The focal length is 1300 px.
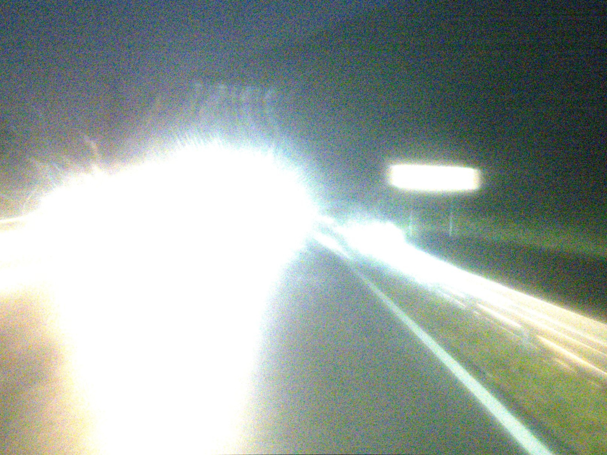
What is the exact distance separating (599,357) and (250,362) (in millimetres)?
4333

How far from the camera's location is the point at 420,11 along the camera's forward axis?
108ft

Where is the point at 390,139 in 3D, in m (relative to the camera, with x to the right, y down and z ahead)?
(2.24, -2.25, 33.37)

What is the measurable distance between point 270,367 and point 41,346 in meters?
2.77

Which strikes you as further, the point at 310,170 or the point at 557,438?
the point at 310,170

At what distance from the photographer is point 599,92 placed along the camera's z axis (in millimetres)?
27039

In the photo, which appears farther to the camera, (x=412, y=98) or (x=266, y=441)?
(x=412, y=98)

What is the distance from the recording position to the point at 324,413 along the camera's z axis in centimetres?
941

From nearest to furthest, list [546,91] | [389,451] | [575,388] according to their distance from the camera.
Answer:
[389,451]
[575,388]
[546,91]

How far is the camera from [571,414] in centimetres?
921

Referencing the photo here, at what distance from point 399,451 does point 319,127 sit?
83.8ft

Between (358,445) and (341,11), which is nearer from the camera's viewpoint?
(358,445)

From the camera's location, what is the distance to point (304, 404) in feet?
32.6

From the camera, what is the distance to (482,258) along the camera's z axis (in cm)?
2792

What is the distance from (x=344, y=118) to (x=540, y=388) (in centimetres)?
2347

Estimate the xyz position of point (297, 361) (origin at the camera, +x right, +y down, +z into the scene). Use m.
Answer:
(-0.05, 1.28, 12.47)

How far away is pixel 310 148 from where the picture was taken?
33.4m

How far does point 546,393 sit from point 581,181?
59.3 feet

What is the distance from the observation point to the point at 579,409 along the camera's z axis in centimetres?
942

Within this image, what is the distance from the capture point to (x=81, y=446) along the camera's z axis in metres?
8.15

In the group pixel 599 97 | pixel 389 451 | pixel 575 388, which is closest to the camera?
pixel 389 451

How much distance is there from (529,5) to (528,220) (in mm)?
6779

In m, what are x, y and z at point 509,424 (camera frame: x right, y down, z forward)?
(1.46, 1.39, 9.18)
